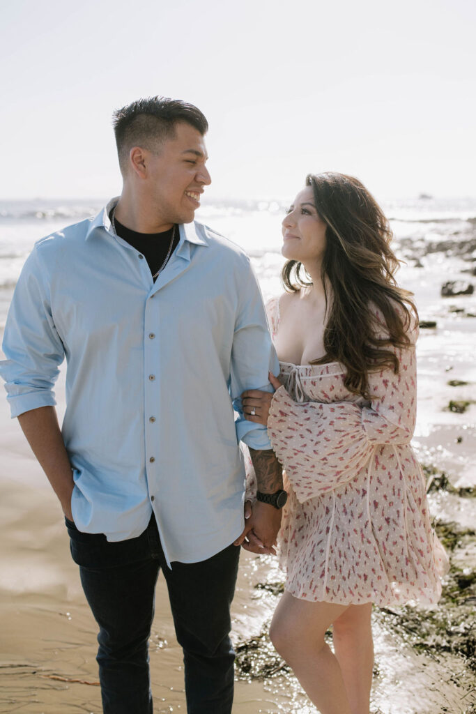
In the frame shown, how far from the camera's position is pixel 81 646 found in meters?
3.14

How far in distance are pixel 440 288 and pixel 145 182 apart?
536 inches

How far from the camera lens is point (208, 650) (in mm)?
2283

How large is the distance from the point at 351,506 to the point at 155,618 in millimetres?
1468

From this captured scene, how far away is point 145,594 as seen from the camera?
89.9 inches

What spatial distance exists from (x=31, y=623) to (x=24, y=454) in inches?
77.4

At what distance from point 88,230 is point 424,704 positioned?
2.32 metres

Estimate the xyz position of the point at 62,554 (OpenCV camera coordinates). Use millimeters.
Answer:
(-1020, 1147, 3875)

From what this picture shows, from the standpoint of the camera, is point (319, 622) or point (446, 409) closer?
point (319, 622)

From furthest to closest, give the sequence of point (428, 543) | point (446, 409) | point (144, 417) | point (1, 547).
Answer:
1. point (446, 409)
2. point (1, 547)
3. point (428, 543)
4. point (144, 417)

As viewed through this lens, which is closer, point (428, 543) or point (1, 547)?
point (428, 543)

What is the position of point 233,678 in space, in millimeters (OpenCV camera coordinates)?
(-17, 1140, 2369)

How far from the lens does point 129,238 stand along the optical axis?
88.9 inches

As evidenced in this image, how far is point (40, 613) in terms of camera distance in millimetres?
3338

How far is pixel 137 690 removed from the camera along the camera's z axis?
2.34 metres

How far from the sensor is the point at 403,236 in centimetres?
3188

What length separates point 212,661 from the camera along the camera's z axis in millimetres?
2301

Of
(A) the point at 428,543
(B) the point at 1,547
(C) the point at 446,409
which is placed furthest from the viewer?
(C) the point at 446,409

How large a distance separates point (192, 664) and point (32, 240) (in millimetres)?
25116

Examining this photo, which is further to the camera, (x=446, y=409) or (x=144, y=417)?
(x=446, y=409)

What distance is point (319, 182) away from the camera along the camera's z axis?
2709mm

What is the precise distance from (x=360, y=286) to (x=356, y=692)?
1579mm

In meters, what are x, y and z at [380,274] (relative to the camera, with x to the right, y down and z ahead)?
(0.57, -0.33, 2.67)
